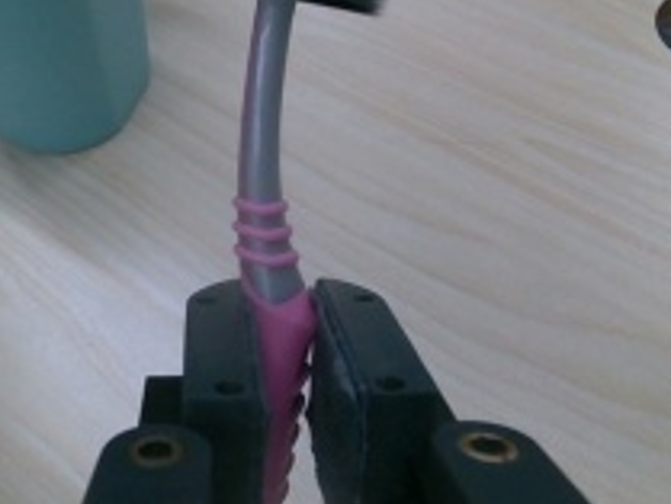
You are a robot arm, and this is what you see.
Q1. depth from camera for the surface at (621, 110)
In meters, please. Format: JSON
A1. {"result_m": 0.286}

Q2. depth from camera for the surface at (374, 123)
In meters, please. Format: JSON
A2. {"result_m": 0.279}

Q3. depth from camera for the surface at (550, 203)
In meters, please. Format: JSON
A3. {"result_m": 0.264}

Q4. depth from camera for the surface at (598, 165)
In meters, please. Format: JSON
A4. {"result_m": 0.273}

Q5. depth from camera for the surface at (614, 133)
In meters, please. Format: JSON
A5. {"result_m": 0.280}

